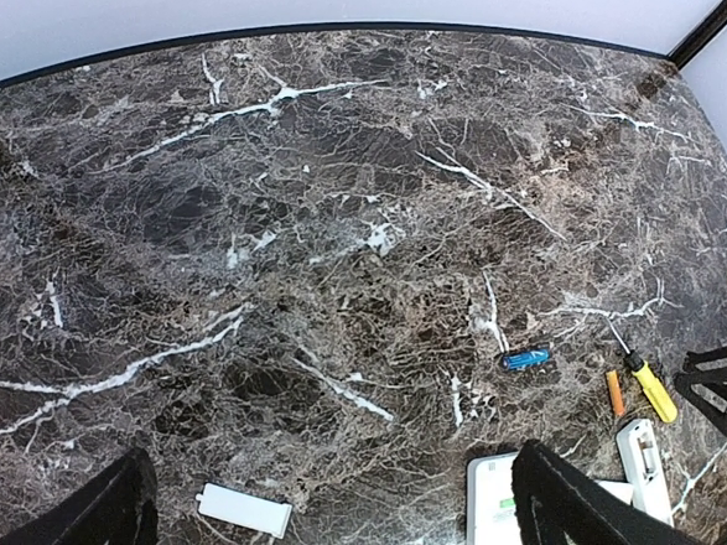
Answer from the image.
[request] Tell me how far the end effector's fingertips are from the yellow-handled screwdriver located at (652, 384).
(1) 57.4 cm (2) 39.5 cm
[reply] (2) 39.5 cm
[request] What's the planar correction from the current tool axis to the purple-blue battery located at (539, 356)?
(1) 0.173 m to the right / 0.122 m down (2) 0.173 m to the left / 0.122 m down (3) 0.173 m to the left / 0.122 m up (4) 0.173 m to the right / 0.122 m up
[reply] (1) 0.173 m to the right / 0.122 m down
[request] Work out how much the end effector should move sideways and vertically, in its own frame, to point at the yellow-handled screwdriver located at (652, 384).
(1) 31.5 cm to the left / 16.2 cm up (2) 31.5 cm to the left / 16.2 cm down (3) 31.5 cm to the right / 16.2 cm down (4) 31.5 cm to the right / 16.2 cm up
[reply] (3) 31.5 cm to the right / 16.2 cm down
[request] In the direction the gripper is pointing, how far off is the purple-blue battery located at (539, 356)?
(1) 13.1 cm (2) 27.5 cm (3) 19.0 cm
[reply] (3) 19.0 cm
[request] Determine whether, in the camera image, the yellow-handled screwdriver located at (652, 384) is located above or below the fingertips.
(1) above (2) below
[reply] (1) above
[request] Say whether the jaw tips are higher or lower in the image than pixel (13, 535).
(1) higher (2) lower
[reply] (1) higher
